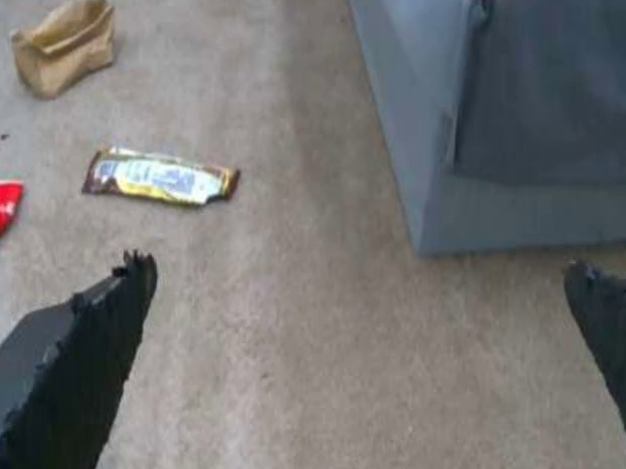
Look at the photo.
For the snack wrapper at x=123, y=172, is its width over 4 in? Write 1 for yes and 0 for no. 0
